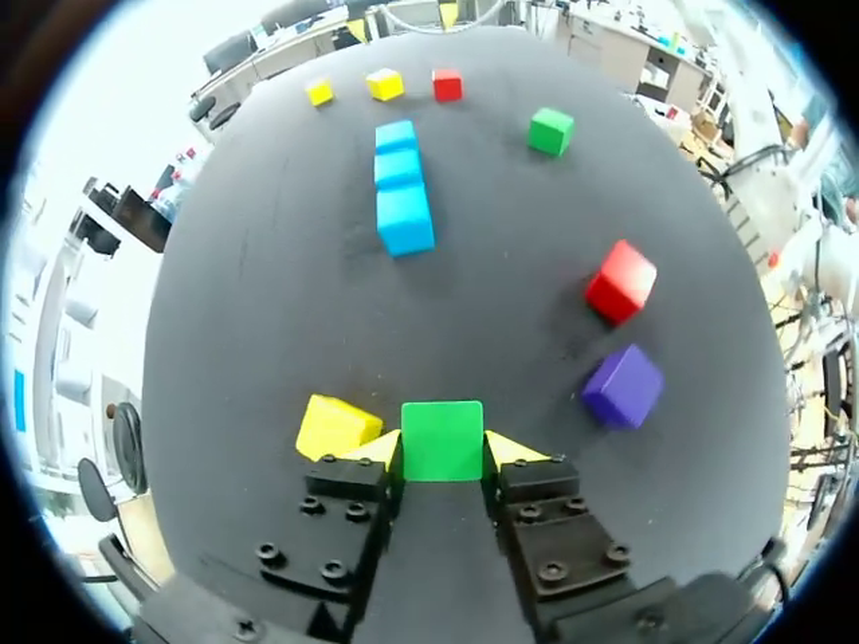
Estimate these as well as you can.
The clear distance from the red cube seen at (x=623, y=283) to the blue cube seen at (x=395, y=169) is 12 centimeters.
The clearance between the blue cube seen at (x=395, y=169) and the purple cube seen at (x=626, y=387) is 15 centimeters.
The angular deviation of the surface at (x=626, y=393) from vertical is 90 degrees.
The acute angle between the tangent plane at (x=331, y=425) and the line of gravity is 87 degrees.
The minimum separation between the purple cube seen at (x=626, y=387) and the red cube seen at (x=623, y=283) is 2 centimeters.
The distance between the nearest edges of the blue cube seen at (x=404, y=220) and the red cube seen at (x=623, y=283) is 9 centimeters.
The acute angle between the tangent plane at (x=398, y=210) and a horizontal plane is 0 degrees.
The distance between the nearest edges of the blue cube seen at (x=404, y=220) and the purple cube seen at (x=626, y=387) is 12 centimeters.
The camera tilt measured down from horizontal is 70 degrees.
